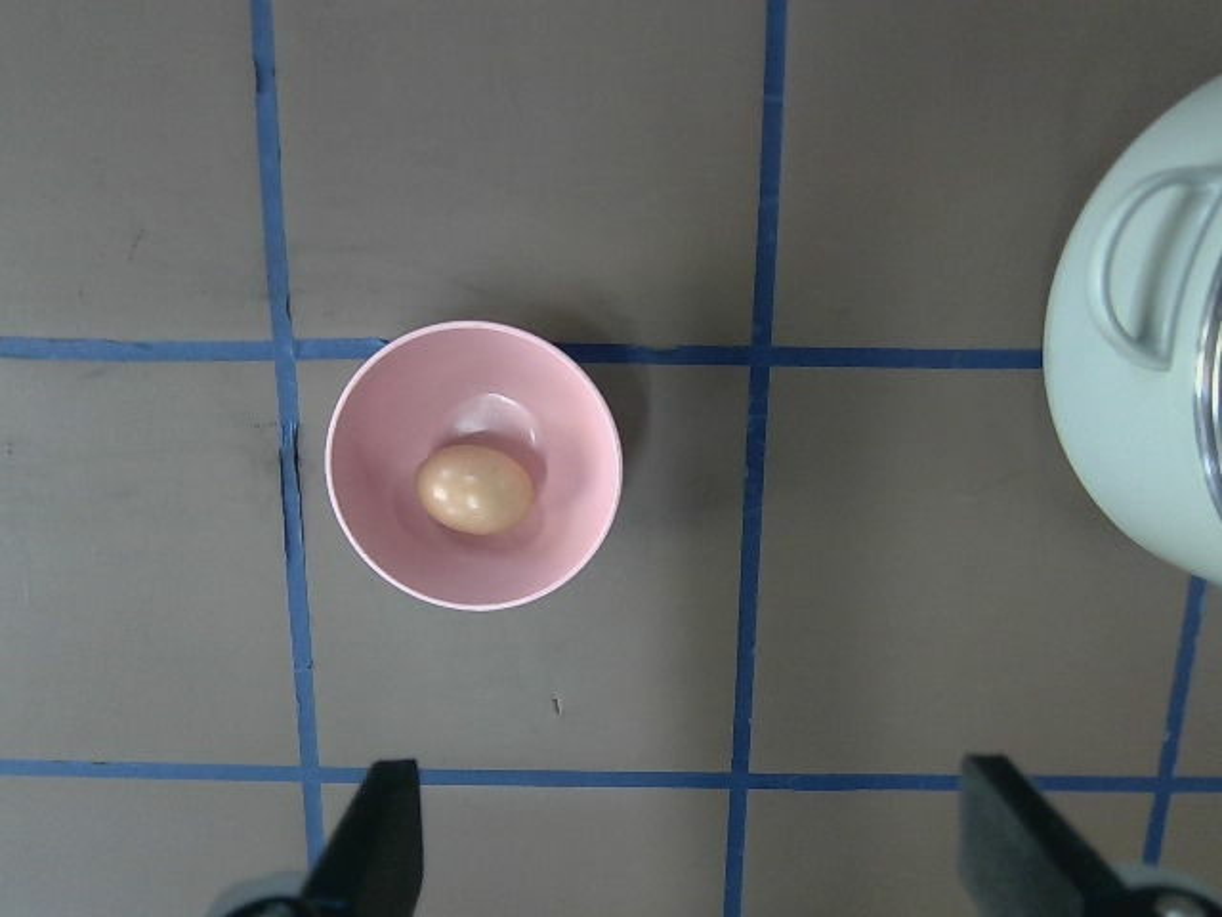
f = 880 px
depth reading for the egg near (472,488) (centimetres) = 42.1
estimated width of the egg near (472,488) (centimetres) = 5.7
